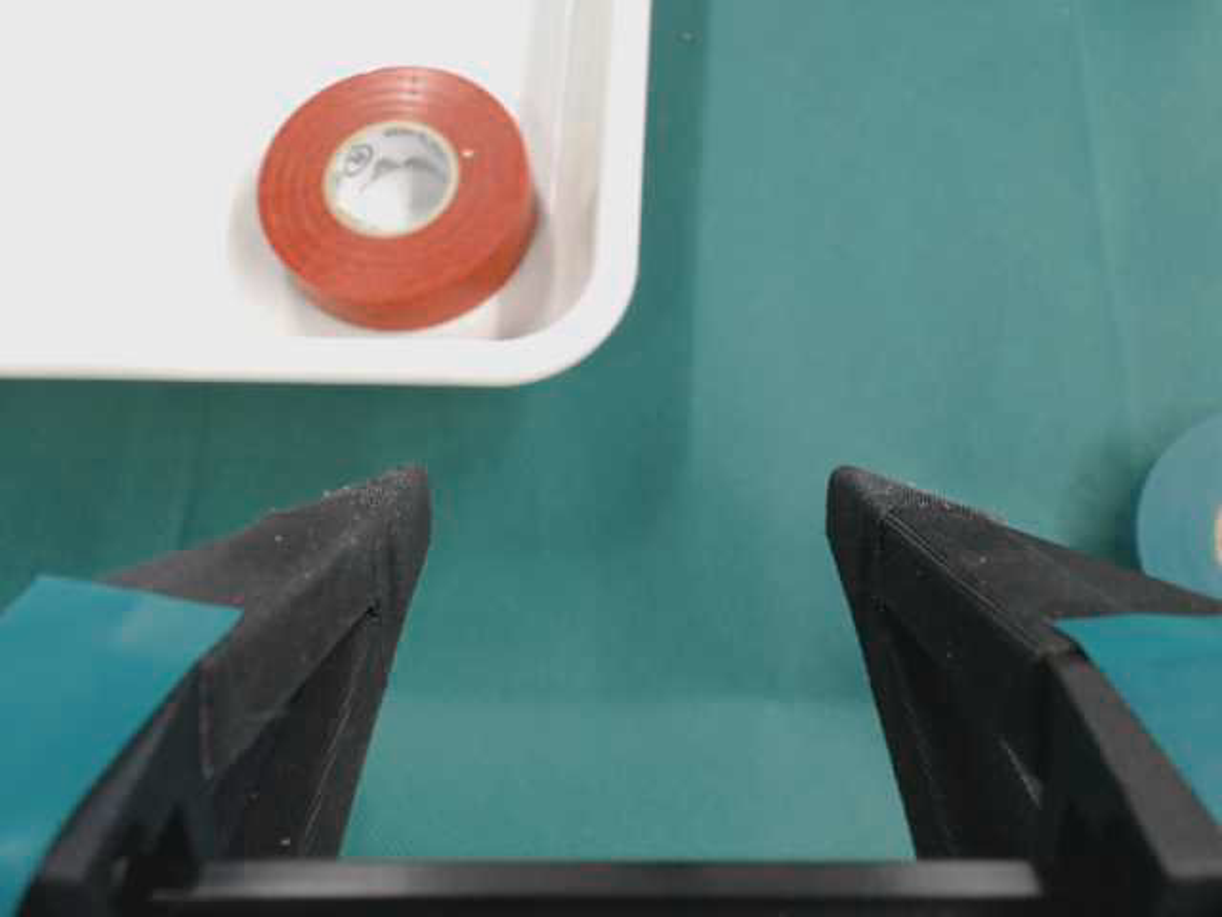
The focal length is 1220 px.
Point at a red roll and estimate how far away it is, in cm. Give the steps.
Location: (396, 195)
Opposite edges: (266, 232), (527, 166)
Apparent size = √((527 - 266)² + (232 - 166)²) = 269 px
Real size ≈ 7.0 cm
Distance from the camera = focal length · real size / apparent size = 1220 · 7.0 / 269 = 31.7 cm
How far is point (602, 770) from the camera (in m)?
0.277
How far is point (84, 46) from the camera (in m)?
0.367
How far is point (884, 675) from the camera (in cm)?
14.1
